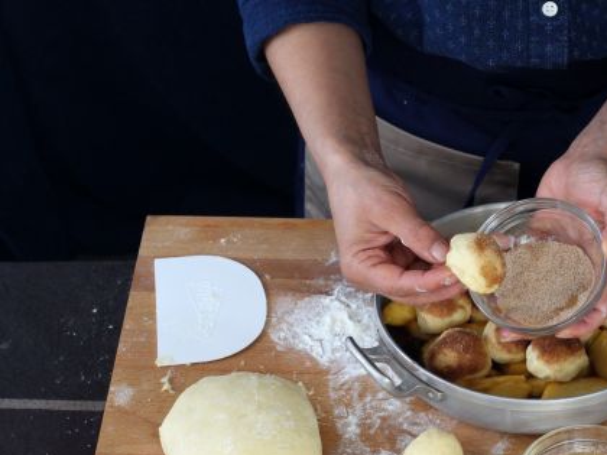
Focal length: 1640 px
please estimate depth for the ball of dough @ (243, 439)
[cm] I'd estimate 138.4 cm.
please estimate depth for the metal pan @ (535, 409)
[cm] I'd estimate 136.6 cm.
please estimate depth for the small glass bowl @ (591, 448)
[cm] I'd estimate 139.6 cm.
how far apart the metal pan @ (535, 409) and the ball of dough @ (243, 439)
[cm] approx 24.8 cm
